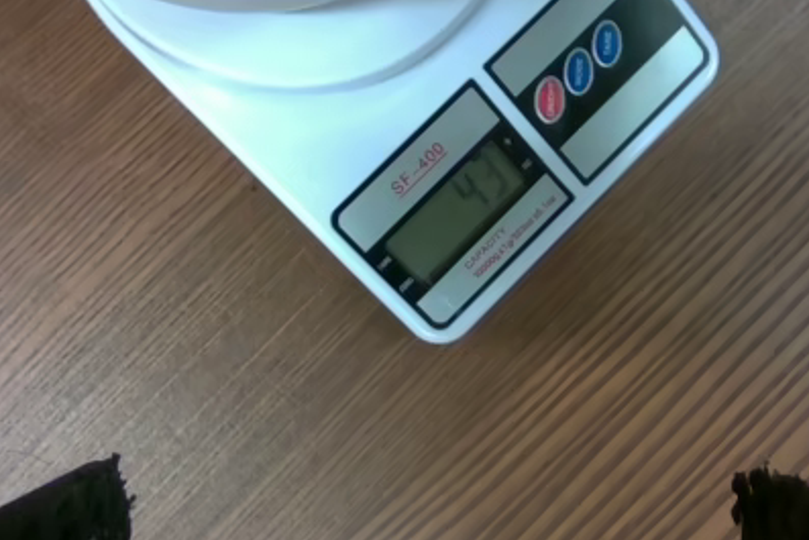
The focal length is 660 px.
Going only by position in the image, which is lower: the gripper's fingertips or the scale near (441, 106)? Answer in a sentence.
The gripper's fingertips are lower in the image.

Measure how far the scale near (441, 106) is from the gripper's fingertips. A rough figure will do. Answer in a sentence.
The scale is 0.15 metres away.

